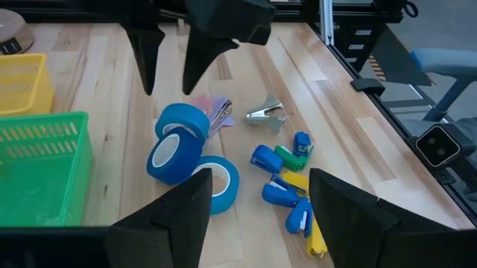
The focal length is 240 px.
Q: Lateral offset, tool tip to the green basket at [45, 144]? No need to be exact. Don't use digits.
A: Two hundred thirty-three millimetres left
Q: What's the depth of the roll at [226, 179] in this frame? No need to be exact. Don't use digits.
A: Two hundred seventy-one millimetres
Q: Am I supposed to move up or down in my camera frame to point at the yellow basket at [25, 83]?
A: Up
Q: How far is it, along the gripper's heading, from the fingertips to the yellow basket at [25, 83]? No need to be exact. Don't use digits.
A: Two hundred thirty-seven millimetres
